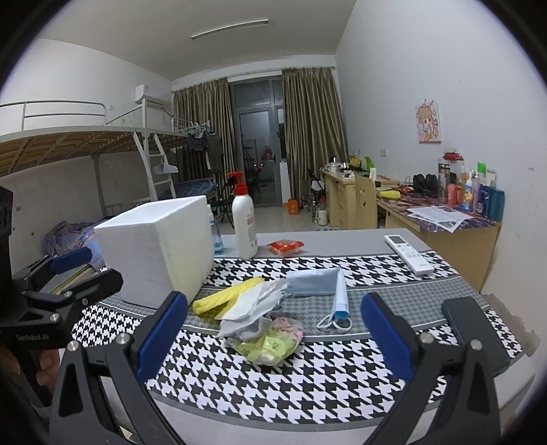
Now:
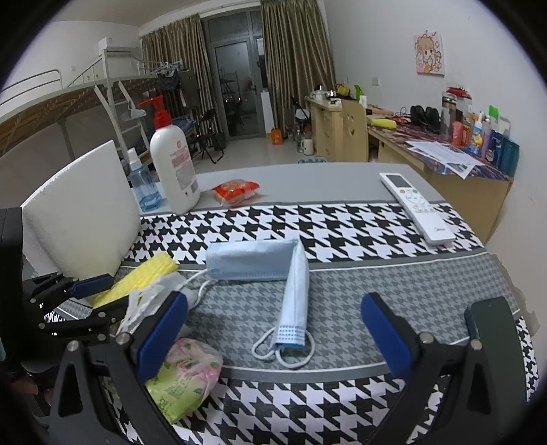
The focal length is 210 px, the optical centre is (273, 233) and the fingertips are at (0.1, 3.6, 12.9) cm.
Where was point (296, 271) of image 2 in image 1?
[341, 283]
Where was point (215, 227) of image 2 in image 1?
[276, 268]
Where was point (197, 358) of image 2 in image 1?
[290, 325]
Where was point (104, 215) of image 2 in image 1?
[198, 248]
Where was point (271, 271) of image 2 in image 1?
[324, 288]
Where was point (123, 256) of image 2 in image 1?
[203, 282]
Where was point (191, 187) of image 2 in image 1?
[255, 241]
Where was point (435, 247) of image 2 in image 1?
[420, 276]
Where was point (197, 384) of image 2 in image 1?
[293, 336]
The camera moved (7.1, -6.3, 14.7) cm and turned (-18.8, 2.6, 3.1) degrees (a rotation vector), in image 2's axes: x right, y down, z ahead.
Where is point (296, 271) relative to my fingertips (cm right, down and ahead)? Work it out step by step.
In image 1: (341, 283)
Lens distortion: small
Without the rotation = (341, 283) rotated by (18.8, -2.6, -3.1) degrees = (330, 210)
Disparity in y = 210 - 271 = -61 px
Pixels from centre = 210 - 233 = -23 px
Depth = (focal length * move down - pixels from centre * move ahead) / disparity = (210 * (-6.3) - (-23) * 14.7) / (-61) = (-1323 - (-338.1)) / (-61) = -984.9 / (-61) = 16.1 cm
Right of the camera = (x - centre x) * depth / focal length = (296 - 273) * 16.1 / 210 = 1.8 cm
Down from the camera = (y - centre y) * depth / focal length = (271 - 233) * 16.1 / 210 = 2.9 cm
From the fingertips = (right, down, depth) - fingertips = (1.8, 2.9, 16.1) - (0.1, 3.6, 12.9) = (1.7, -0.7, 3.2) cm
Would the fingertips close on that exact spot? no
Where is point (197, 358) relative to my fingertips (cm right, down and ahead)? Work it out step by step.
In image 1: (290, 325)
Lens distortion: too large to triangulate
Estimated depth: about 12.7 cm
Right of the camera: about -5.6 cm
Down from the camera: about 9.2 cm
From the fingertips = (right, down, depth) - fingertips = (-5.6, 9.2, 12.7) - (0.1, 3.6, 12.9) = (-5.7, 5.6, -0.2) cm
Would the fingertips close on that exact spot? no
